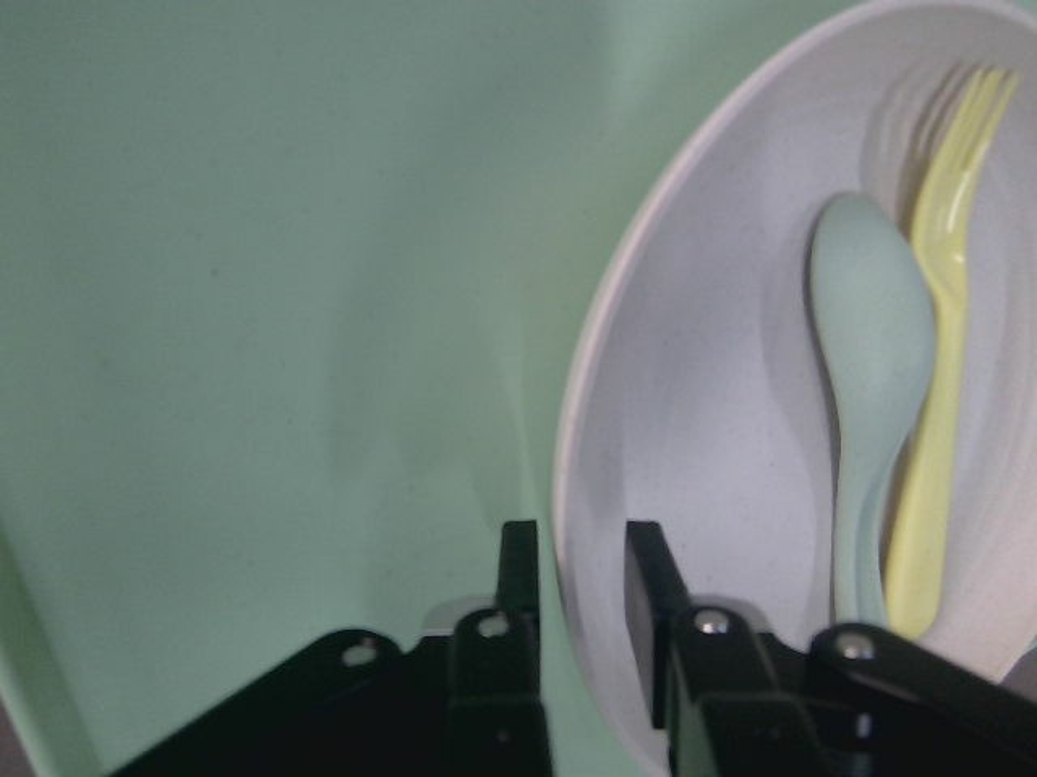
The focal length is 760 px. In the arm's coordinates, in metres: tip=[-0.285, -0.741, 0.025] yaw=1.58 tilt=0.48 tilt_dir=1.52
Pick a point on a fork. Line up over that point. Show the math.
Fork: at (947, 324)
Where the gripper would land: (586, 569)
Error right in the picture ≈ 0.112 m
Error up in the picture ≈ 0.042 m
Picture right, in the arm's axes = (cos(yaw), sin(yaw)) = (cos(1.58), sin(1.58)) = (-0.009, 1.000)
Picture up, in the arm's axes = (-sin(yaw), cos(yaw)) = (-1.000, -0.009)
Move = error right × picture right + error up × picture up = 0.112 × (-0.009, 1.000) + 0.042 × (-1.000, -0.009) = (-0.043, 0.112) m
Goal = tip + move = (-0.285, -0.741) + (-0.043, 0.112) = (-0.328, -0.629) m
Distance to move = √((-0.043)² + 0.112²) = 0.120 m
Already lined up (within 0.02 m)? 0.120 ≥ 0.02, so no
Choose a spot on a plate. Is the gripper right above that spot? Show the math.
Plate: at (699, 421)
Where the gripper would land: (586, 569)
Error right in the picture ≈ 0.038 m
Error up in the picture ≈ 0.024 m
Picture right, in the arm's axes = (cos(yaw), sin(yaw)) = (cos(1.58), sin(1.58)) = (-0.009, 1.000)
Picture up, in the arm's axes = (-sin(yaw), cos(yaw)) = (-1.000, -0.009)
Move = error right × picture right + error up × picture up = 0.038 × (-0.009, 1.000) + 0.024 × (-1.000, -0.009) = (-0.024, 0.038) m
Goal = tip + move = (-0.285, -0.741) + (-0.024, 0.038) = (-0.309, -0.703) m
Distance to move = √((-0.024)² + 0.038²) = 0.045 m
Lined up (within 0.02 m)? 0.045 ≥ 0.02, so no
